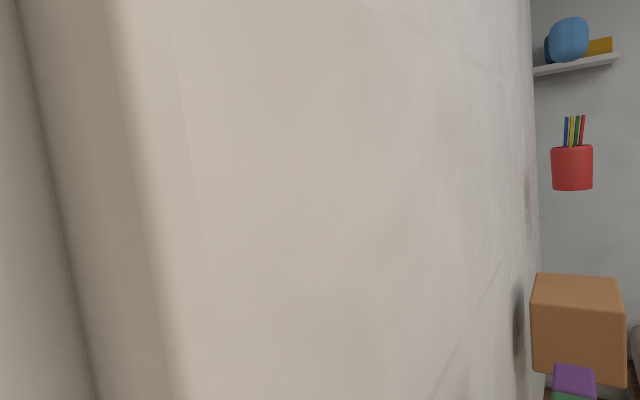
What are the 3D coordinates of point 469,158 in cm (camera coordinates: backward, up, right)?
(-59.8, 6.5, 23.5)

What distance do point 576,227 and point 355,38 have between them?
7.460 feet

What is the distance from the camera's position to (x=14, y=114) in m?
0.177

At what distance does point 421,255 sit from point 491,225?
40.8cm

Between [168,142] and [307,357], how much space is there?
0.492 feet

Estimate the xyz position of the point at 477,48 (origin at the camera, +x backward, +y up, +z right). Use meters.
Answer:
(-0.671, 0.268, 0.278)

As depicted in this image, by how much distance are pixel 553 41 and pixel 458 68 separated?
4.016ft

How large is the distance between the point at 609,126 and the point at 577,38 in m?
0.758

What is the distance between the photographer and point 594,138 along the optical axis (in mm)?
1970

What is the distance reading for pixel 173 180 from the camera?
155mm

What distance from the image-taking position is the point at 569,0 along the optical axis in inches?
76.09

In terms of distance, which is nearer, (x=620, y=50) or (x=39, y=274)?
(x=39, y=274)

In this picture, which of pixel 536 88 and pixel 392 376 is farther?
pixel 536 88

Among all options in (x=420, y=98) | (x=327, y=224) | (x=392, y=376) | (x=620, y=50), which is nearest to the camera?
(x=327, y=224)

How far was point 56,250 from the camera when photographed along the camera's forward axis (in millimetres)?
190

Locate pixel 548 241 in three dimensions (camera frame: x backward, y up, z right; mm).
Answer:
(-2164, -236, 1302)

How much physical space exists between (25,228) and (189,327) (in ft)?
0.313

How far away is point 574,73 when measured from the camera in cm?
197.1

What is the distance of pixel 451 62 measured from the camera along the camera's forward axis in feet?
1.713

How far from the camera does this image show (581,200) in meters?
2.046

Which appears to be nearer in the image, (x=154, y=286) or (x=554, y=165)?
(x=154, y=286)

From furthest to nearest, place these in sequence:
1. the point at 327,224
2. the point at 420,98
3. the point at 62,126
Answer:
1. the point at 420,98
2. the point at 327,224
3. the point at 62,126

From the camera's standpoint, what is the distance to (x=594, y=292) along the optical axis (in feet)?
2.938
